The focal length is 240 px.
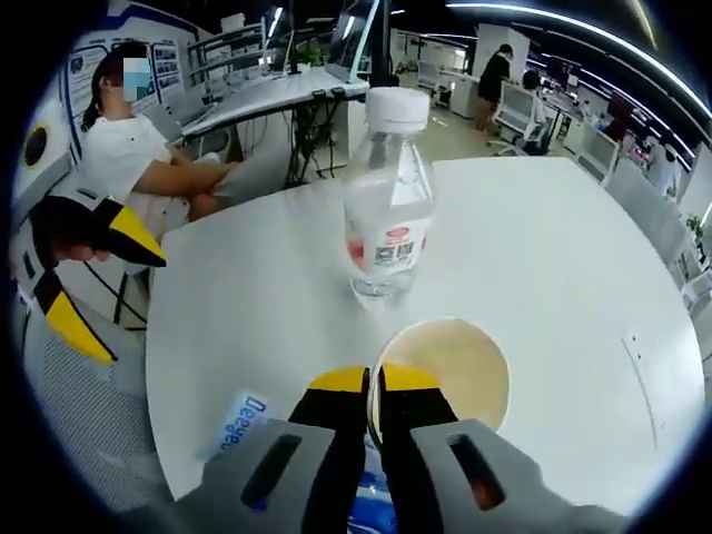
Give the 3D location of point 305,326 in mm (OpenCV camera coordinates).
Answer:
(-54, 59, 199)

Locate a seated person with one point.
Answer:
(146, 168)

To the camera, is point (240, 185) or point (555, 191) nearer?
point (555, 191)

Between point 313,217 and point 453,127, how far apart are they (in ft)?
10.732

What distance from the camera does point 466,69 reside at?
3084mm

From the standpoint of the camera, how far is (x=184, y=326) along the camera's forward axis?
0.186 m

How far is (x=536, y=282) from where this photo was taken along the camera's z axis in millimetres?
231

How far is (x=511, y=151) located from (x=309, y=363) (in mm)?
3073

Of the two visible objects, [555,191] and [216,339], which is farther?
[555,191]

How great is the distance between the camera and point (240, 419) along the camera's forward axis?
0.123m

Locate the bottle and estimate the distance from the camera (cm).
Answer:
[385,211], 12.1 cm

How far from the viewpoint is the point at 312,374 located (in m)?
0.171

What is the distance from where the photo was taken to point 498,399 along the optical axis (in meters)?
0.084

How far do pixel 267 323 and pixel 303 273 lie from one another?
6.4 centimetres

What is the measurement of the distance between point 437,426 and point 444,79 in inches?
181.12

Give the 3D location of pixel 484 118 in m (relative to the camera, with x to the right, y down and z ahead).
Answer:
(1.597, -1.911, 2.453)

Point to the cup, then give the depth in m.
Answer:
(458, 367), 0.100 m

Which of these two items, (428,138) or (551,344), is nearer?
(551,344)

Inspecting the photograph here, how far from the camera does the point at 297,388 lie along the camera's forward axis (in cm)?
16.2

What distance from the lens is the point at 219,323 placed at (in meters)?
0.194
